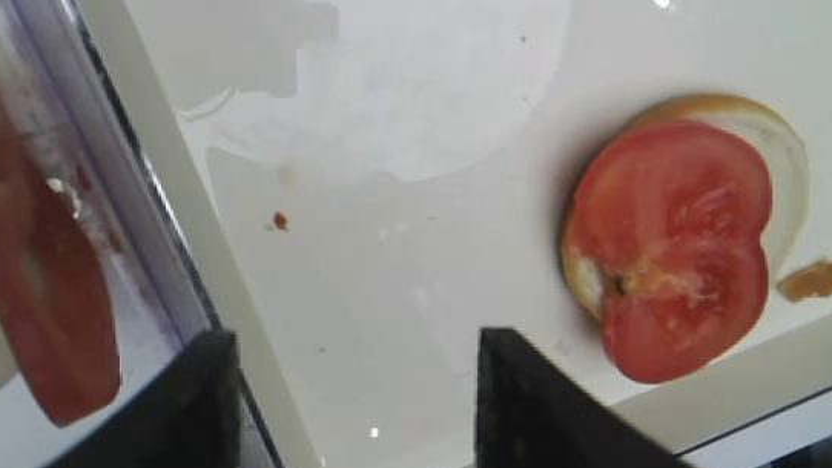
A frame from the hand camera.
> Q: fingertip offset to the spare tomato slice in gripper frame? Tell me briefly.
About 7.0 centimeters left, 0.3 centimeters up and 3.6 centimeters forward.
